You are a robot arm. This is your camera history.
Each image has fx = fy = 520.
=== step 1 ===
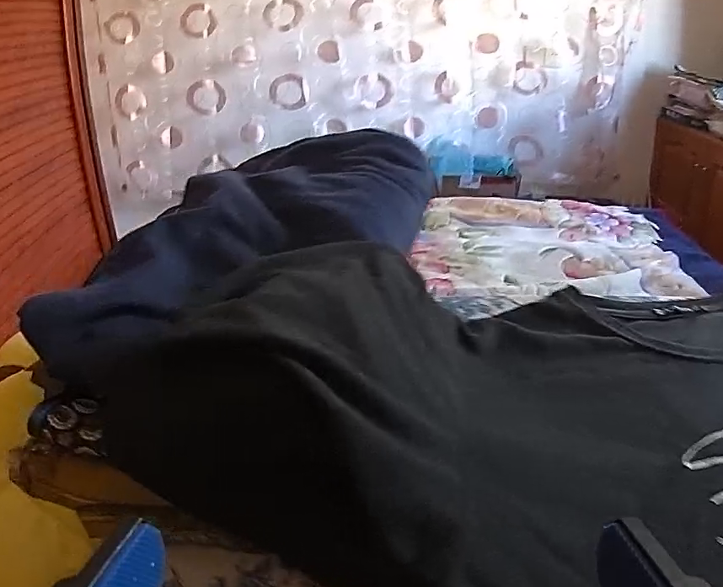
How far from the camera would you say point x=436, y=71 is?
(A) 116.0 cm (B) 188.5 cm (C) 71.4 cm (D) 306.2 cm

B

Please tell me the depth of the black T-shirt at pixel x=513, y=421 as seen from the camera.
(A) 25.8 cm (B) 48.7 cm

A

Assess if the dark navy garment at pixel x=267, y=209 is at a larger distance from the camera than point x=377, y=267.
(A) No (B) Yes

B

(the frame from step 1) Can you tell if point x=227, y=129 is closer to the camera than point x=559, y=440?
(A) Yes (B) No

B

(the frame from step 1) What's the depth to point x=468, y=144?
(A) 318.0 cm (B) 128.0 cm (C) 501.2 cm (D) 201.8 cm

D

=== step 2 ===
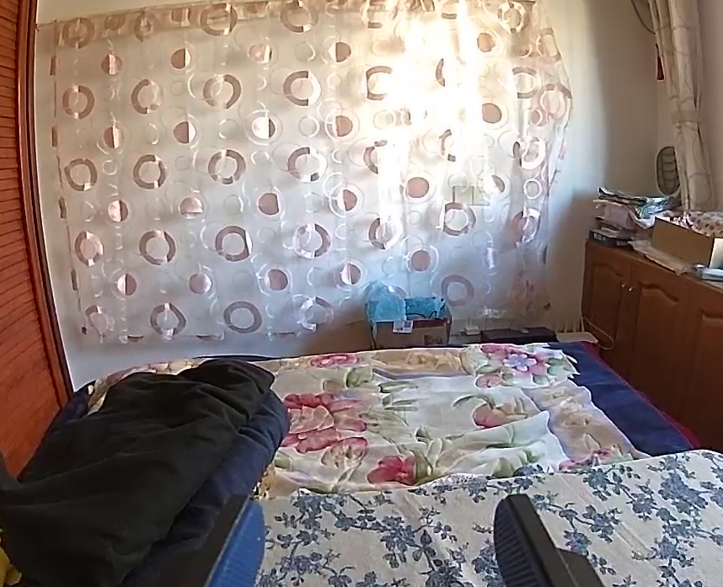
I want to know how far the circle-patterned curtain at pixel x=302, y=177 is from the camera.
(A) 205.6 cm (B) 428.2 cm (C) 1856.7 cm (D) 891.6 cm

A

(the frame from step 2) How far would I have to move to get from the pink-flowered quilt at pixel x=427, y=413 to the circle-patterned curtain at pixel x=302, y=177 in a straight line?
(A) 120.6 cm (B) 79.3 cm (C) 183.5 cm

A

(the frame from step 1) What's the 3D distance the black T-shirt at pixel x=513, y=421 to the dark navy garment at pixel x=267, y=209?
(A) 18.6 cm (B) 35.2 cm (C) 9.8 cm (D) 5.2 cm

A

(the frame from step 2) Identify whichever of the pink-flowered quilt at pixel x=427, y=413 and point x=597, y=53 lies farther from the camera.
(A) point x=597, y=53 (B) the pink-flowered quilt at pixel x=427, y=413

A

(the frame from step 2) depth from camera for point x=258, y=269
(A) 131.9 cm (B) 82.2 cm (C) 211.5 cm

C

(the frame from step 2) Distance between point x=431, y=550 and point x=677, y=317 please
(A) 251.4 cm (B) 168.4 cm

B

